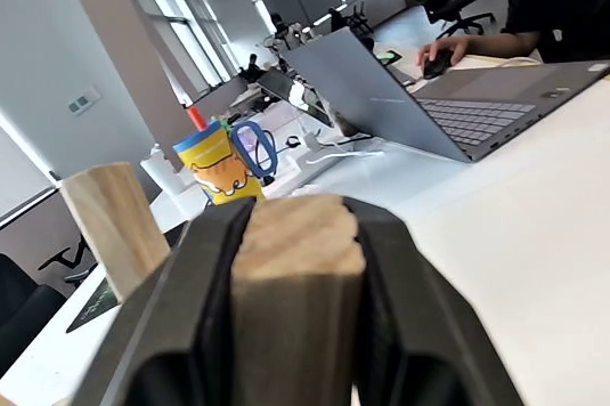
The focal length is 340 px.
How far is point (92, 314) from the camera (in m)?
0.686
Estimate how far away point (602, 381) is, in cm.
19.1
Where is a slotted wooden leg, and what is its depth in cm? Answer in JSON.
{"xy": [298, 267], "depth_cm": 6.5}
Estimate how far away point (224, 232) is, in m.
0.074
